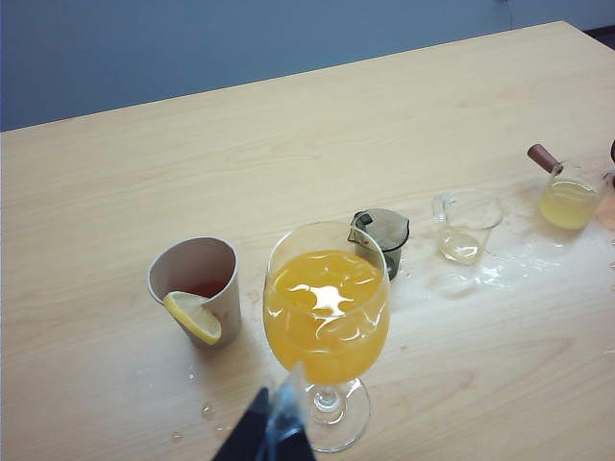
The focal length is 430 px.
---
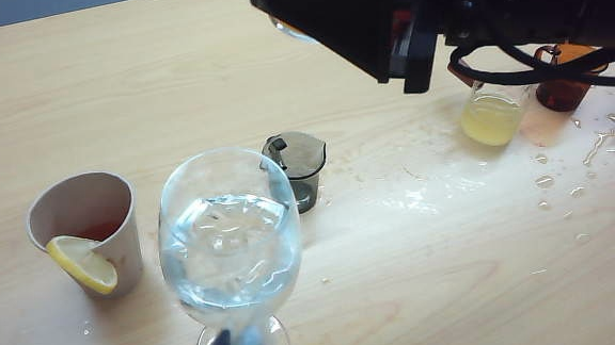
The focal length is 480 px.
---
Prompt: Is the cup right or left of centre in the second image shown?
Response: left

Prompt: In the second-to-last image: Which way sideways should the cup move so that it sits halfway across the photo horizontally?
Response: left

